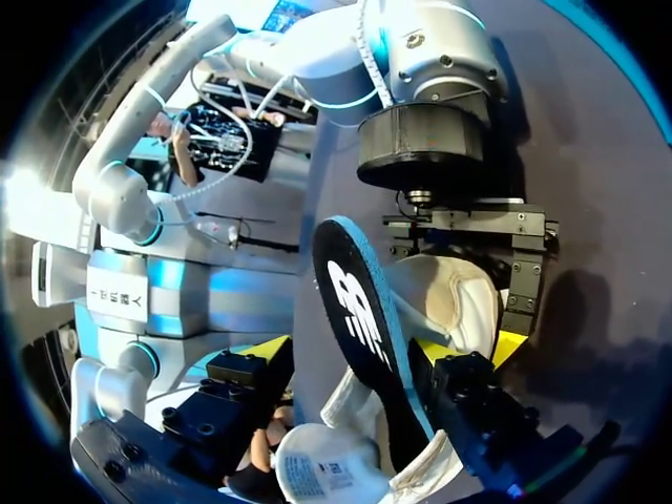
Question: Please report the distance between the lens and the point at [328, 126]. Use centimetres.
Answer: 47.4

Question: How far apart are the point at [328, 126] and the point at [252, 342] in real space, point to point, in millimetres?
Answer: 764

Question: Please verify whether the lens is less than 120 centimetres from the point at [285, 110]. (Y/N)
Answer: N

